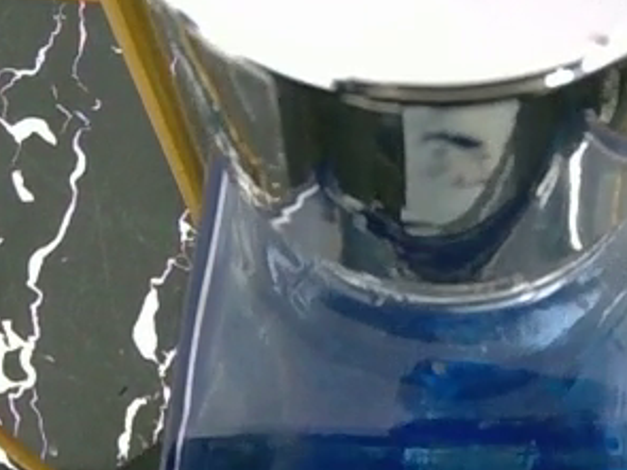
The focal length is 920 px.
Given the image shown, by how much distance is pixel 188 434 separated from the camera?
0.090 m

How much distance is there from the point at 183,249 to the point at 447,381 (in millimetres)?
261

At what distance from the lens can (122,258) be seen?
34.0cm

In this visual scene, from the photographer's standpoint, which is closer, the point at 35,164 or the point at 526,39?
the point at 526,39

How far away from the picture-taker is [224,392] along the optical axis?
0.287 ft

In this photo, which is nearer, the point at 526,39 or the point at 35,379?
the point at 526,39

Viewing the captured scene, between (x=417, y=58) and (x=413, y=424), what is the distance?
0.039 m

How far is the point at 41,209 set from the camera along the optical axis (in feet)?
1.122

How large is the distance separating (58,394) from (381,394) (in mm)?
297

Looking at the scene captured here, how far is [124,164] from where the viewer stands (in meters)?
0.332

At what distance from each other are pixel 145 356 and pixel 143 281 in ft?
0.093

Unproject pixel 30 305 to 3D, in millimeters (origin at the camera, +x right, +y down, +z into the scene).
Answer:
(-100, 26, 351)

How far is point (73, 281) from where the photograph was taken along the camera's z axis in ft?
1.135

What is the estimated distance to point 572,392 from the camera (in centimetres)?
7.9

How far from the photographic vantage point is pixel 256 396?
8.6 centimetres

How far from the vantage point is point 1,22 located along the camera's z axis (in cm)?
33.0

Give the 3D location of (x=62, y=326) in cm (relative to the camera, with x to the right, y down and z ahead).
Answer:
(-8.9, 3.4, 35.1)

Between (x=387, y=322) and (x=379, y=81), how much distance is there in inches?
1.33

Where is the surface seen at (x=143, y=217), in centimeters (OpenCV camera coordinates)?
(-5.7, -0.5, 33.5)

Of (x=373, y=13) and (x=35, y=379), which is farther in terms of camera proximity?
(x=35, y=379)
